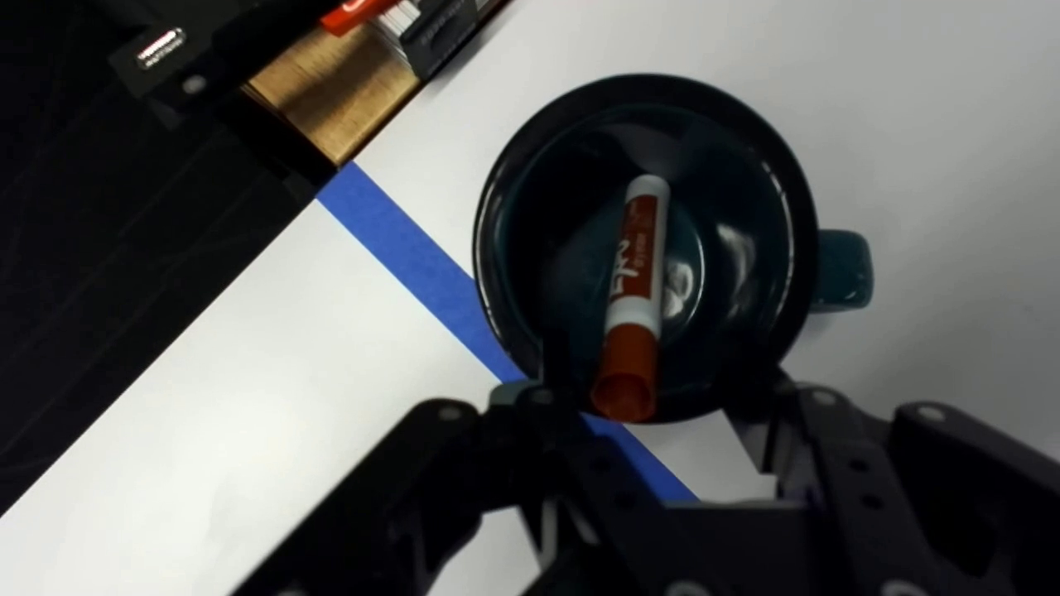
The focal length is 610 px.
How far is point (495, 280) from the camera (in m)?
0.177
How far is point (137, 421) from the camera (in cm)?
26.7
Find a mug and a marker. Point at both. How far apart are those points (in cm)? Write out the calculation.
Mug: at (759, 270), depth ≈ 19.4 cm
Marker: at (623, 387), depth ≈ 16.1 cm
Gap across the image ≈ 5.8 cm
Depth gap = 19.4 − 16.1 = 3.3 cm
Distance = √(gap across the image² + depth gap²) = √(5.8² + 3.3²) = 6.7 cm
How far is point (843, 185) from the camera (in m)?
0.273
